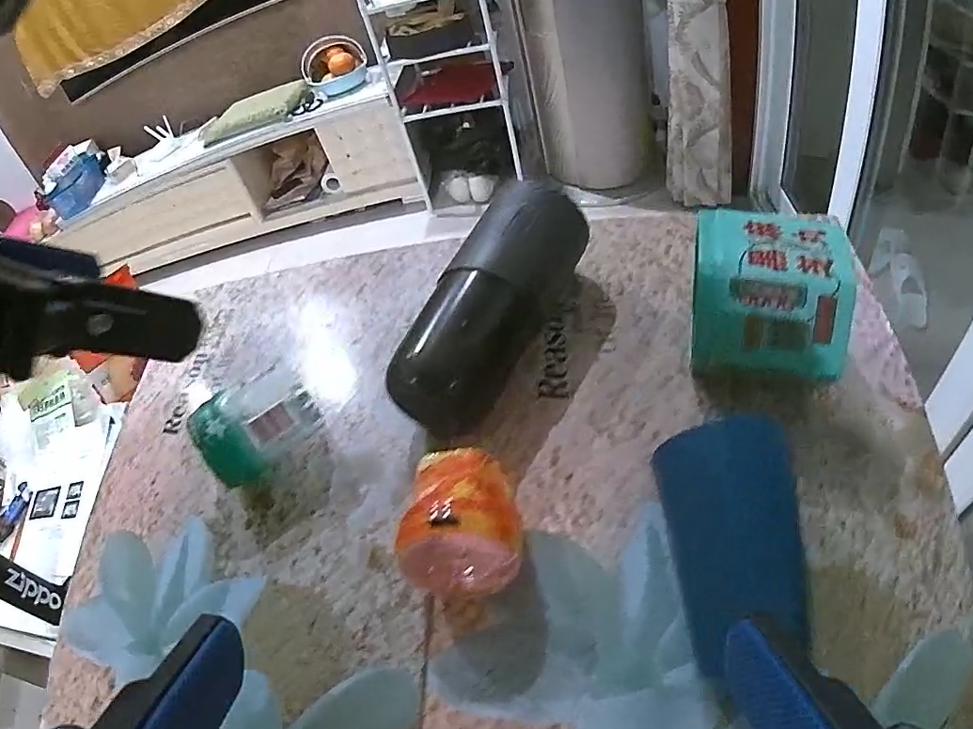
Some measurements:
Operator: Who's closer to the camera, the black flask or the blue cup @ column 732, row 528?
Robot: the blue cup
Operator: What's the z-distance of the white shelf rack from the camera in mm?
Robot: approx. 1396 mm
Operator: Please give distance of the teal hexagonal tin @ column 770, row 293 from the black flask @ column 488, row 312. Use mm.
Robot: approx. 160 mm
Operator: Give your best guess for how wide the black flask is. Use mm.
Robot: approx. 69 mm
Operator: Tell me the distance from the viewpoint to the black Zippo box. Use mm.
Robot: approx. 608 mm
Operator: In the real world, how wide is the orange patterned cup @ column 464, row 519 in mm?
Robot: approx. 62 mm
